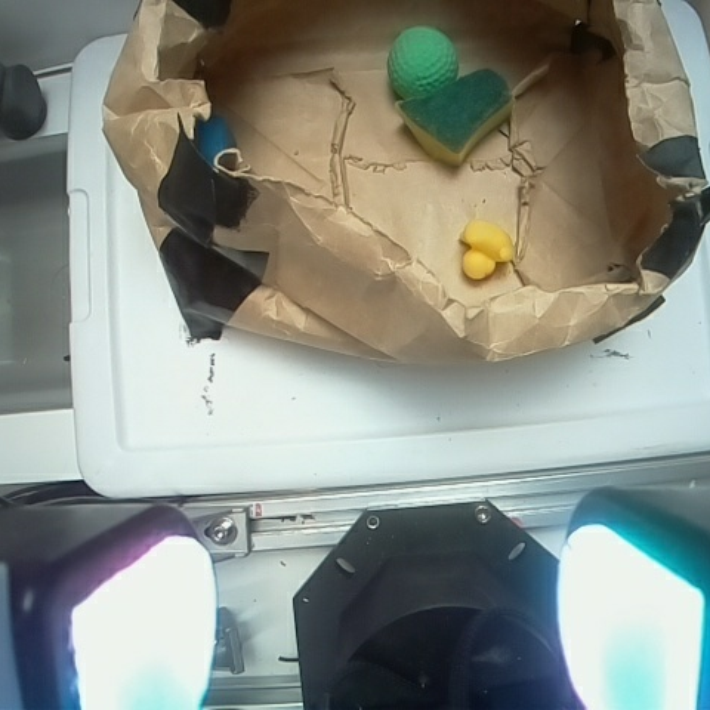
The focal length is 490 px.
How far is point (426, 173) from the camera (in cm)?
29.3
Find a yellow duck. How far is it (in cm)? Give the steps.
Pixel: (490, 244)
Edges: (487, 221), (489, 275)
Size in the image = √((489 − 487)² + (275 − 221)²) = 54 px
Real size ≈ 2.9 cm
Depth = focal length × real size ÷ size in the image = 490 × 2.9 ÷ 54 = 26.3 cm
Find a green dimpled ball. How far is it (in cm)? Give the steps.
Pixel: (420, 62)
Edges: (387, 69), (456, 52)
Size in the image = √((456 − 387)² + (69 − 52)²) = 71 px
Real size ≈ 3.9 cm
Depth = focal length × real size ÷ size in the image = 490 × 3.9 ÷ 71 = 26.9 cm
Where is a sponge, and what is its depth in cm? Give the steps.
Pixel: (450, 119)
Edges: (416, 138), (510, 100)
Size in the image = √((510 − 416)² + (138 − 100)²) = 101 px
Real size ≈ 5.6 cm
Depth = focal length × real size ÷ size in the image = 490 × 5.6 ÷ 101 = 27.2 cm
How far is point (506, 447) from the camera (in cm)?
28.1
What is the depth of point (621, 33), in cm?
18.7
